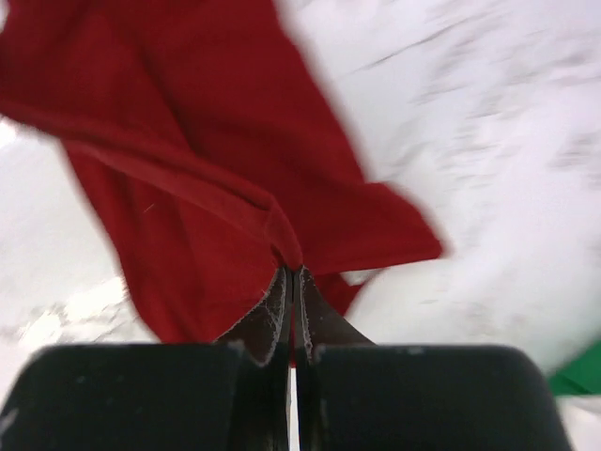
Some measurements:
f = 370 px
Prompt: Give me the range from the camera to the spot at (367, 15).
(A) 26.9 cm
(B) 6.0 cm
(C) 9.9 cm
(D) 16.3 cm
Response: (A) 26.9 cm

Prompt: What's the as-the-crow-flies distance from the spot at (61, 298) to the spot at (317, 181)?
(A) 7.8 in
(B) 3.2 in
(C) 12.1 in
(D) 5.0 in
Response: (A) 7.8 in

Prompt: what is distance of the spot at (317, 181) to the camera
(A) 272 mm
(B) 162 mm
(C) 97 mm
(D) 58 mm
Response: (A) 272 mm

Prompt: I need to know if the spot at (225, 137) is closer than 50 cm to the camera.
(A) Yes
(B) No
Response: (A) Yes

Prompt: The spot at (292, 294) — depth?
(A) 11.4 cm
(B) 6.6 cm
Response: (A) 11.4 cm

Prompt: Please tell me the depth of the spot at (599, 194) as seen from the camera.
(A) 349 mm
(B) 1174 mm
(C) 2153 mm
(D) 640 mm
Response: (A) 349 mm

